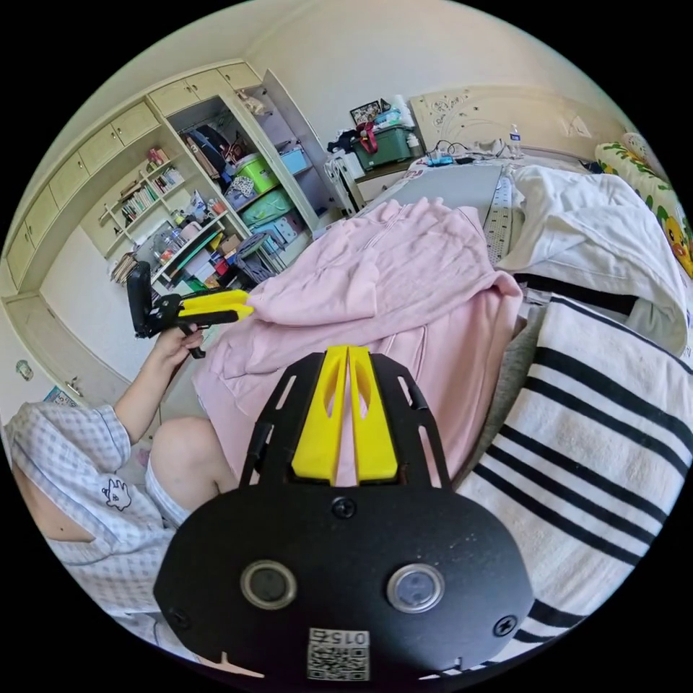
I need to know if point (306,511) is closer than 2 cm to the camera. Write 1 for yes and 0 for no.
0

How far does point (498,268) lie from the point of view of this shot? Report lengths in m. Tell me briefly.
From where the picture was taken, point (498,268) is about 0.273 m away.

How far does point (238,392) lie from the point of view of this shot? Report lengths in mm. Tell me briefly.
Point (238,392) appears at a camera distance of 339 mm.

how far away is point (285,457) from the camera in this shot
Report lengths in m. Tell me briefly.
From the viewpoint of this photo, point (285,457) is 0.062 m away.

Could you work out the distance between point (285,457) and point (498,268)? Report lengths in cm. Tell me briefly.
Measured point to point, point (285,457) and point (498,268) are 38.9 cm apart.

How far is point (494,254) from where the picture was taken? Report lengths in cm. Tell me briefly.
The camera is separated from point (494,254) by 30.3 cm.

